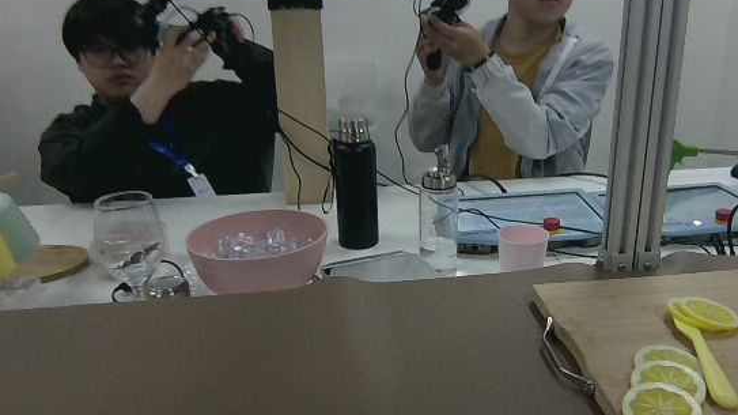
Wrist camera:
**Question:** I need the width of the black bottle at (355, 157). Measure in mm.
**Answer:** 62 millimetres

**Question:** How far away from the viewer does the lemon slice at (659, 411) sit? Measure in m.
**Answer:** 0.447 metres

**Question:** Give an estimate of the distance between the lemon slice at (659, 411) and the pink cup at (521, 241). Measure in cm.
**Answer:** 44.8 centimetres

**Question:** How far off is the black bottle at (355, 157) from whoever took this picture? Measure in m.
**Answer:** 0.943 metres

